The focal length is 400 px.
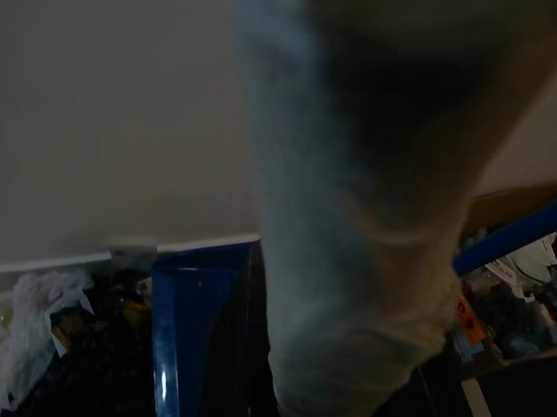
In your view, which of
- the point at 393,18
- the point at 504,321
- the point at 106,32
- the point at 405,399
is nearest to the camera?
the point at 393,18

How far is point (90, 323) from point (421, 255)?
0.676 meters

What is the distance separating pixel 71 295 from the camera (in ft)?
2.277

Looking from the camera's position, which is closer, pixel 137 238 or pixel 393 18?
pixel 393 18

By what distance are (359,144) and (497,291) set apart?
0.706 metres

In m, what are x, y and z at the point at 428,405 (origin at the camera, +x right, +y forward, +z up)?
(0.024, 0.065, -0.032)

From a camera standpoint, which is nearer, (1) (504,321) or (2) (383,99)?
(2) (383,99)

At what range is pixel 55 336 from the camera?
23.92 inches

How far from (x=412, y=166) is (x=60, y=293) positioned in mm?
775

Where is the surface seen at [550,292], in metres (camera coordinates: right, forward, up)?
(0.453, 0.673, -0.140)

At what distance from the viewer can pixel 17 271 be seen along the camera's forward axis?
697mm

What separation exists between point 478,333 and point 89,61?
606 millimetres

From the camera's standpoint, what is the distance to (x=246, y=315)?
0.070 meters

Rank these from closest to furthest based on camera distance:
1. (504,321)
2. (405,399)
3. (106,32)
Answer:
(405,399)
(106,32)
(504,321)

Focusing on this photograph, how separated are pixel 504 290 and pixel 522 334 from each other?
0.238ft

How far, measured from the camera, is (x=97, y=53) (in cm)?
38.8

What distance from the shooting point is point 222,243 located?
724 millimetres

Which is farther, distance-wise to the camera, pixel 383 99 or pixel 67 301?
pixel 67 301

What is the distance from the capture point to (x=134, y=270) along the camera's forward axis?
0.719 m

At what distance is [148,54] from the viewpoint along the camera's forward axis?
1.299 ft

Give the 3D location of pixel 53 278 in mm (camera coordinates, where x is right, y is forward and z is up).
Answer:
(-393, 702, -123)

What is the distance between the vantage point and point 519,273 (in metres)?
0.680
